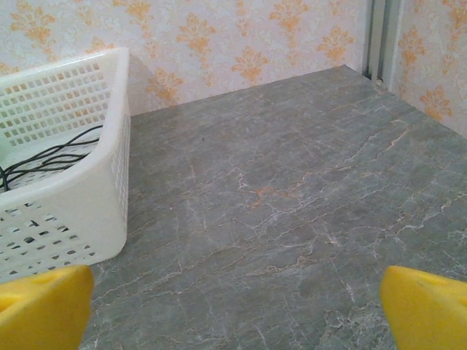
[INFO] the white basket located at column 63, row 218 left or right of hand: left
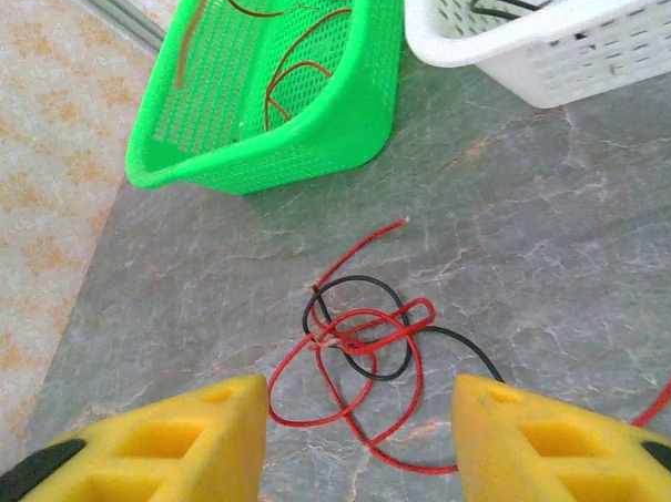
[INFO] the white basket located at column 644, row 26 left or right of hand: right
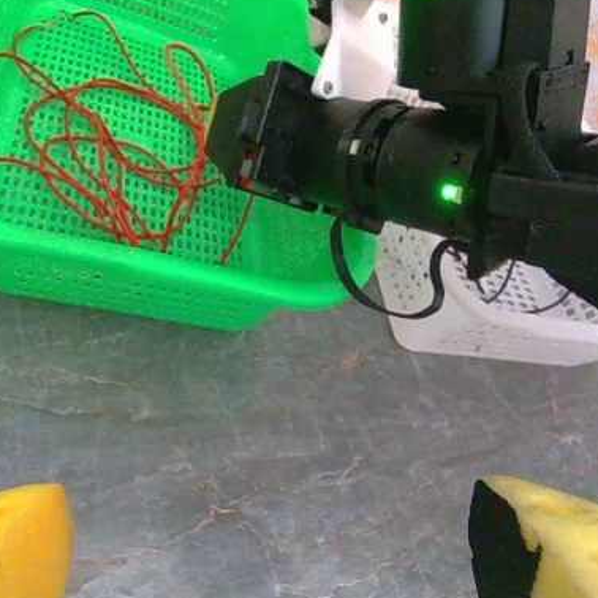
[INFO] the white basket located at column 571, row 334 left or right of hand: right
